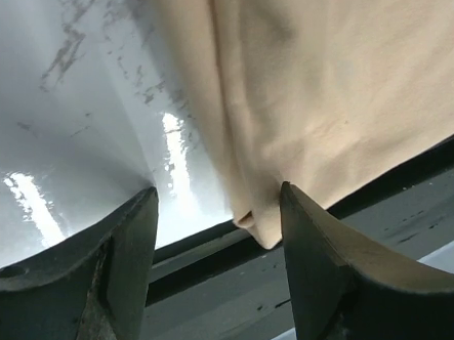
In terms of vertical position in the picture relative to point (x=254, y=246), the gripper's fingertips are further up.
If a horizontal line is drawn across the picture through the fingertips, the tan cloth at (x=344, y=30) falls above it.
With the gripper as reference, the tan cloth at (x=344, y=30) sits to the right.
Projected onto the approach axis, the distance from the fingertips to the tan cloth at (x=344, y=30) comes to 3.1 centimetres.
